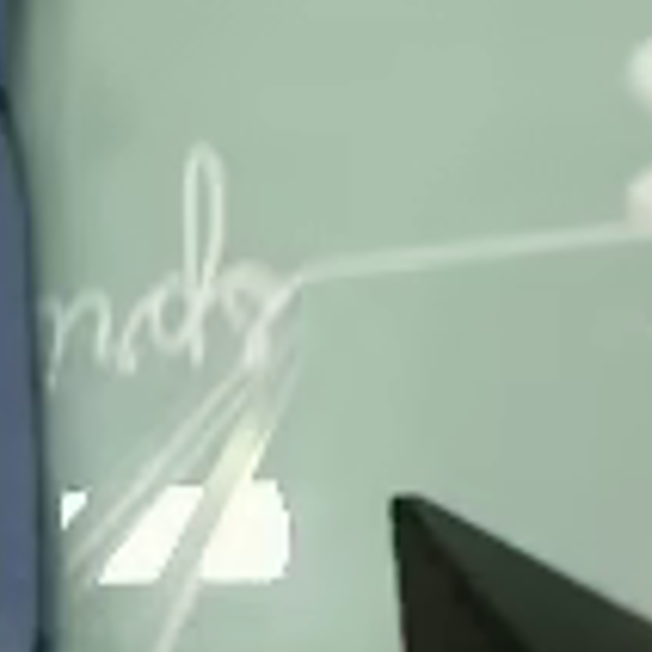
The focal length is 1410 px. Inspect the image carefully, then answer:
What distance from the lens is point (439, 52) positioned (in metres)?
0.242

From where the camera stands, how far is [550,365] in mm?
263

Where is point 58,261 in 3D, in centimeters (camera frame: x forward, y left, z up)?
(28.9, 5.5, 1.3)

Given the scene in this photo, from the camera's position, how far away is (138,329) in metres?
0.291

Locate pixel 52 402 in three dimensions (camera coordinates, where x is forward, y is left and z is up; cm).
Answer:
(31.0, 6.0, -1.7)

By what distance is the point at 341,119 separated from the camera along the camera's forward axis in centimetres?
25.4

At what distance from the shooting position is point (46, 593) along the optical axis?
0.339m

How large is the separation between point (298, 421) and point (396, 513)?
9.0 centimetres

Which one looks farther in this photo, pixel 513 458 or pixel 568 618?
pixel 513 458

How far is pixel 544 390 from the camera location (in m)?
0.266

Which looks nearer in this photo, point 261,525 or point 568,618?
point 568,618

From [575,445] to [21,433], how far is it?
12.2cm

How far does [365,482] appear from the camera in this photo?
0.951 ft

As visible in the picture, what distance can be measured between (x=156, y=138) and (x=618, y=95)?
8.5 centimetres

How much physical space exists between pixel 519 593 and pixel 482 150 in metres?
0.103

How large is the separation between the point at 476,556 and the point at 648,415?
9.4 centimetres

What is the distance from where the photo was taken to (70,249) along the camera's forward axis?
11.28 inches

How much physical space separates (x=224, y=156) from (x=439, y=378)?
2.29 inches

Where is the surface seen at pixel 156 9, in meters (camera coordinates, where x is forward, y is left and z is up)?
(0.254, 0.031, 0.058)

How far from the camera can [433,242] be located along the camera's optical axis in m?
0.259

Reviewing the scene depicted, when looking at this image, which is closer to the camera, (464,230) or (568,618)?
(568,618)
